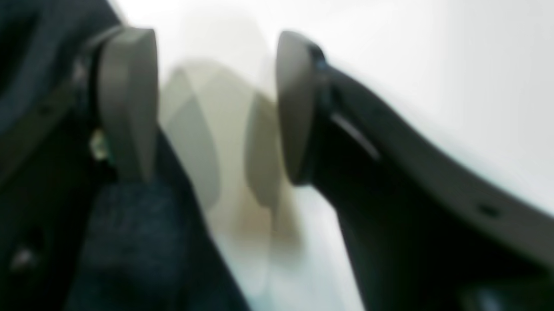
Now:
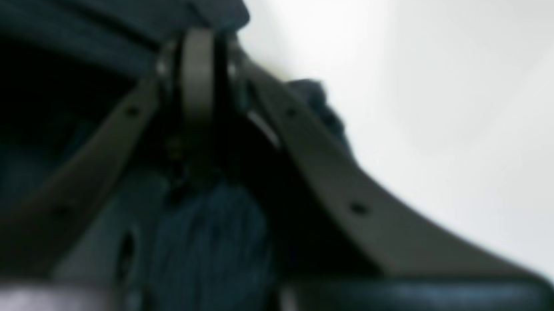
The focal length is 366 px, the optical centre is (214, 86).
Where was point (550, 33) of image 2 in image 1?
out of view
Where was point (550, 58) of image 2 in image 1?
out of view
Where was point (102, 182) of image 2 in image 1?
on the gripper
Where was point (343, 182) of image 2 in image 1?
on the gripper
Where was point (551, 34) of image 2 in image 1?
out of view
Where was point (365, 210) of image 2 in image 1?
on the gripper
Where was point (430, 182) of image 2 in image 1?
out of view
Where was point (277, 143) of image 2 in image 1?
on the gripper
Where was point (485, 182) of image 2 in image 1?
out of view
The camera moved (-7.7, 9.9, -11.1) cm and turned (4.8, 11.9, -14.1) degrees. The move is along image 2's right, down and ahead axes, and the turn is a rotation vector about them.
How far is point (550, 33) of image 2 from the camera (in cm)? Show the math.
In image 1: out of view, so can't triangulate
Depth by eye ≈ 23.3 cm
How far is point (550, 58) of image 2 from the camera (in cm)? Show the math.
In image 1: out of view, so can't triangulate
Depth by eye ≈ 23.0 cm
